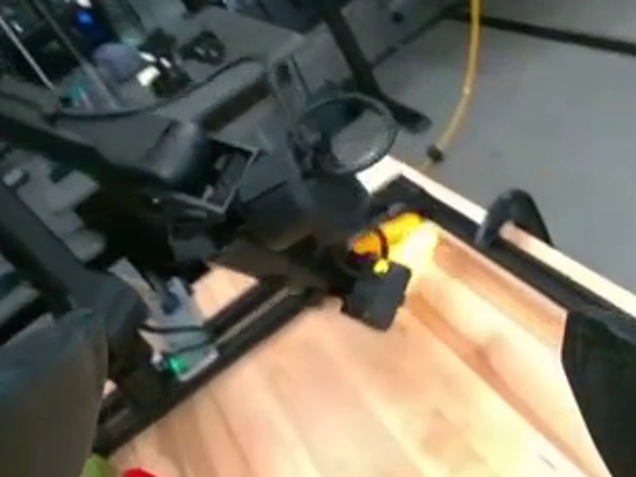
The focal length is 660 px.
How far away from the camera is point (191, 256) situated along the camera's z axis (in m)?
0.50

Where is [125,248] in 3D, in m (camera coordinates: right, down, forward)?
(-0.287, 0.015, 0.975)

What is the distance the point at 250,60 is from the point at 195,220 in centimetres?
63.6

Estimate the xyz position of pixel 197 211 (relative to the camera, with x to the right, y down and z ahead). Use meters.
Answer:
(-0.083, -0.018, 0.451)

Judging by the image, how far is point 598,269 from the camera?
5.756 ft

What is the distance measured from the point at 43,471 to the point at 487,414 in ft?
1.66

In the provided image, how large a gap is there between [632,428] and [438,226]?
26.04 inches

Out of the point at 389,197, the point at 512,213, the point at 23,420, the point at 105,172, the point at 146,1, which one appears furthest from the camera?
the point at 146,1

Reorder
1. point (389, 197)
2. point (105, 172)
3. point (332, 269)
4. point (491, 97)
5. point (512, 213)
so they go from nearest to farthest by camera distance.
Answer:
point (105, 172) → point (332, 269) → point (512, 213) → point (389, 197) → point (491, 97)

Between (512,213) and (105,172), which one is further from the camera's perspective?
(512,213)

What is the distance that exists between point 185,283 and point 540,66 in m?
2.15

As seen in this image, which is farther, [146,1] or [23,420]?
[146,1]

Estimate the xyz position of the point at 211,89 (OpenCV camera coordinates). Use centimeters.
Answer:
(-16.6, -23.2, 101.8)

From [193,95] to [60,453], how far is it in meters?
0.99

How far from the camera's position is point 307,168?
440 millimetres

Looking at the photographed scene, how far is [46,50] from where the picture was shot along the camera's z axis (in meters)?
3.18

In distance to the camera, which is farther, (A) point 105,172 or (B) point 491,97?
(B) point 491,97

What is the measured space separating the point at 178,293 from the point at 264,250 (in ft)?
1.30

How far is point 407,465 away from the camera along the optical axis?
0.55m

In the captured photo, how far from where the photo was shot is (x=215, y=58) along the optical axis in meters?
1.09

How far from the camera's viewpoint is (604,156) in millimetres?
2063

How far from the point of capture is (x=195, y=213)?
45.2 cm

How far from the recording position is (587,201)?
1955 mm
